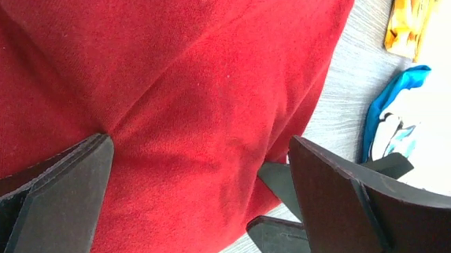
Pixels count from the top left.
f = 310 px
How close are the fingertips to the red cloth located at <176, 34>, distance-wise?
=> Around 0.052 m to the red cloth located at <176, 34>.
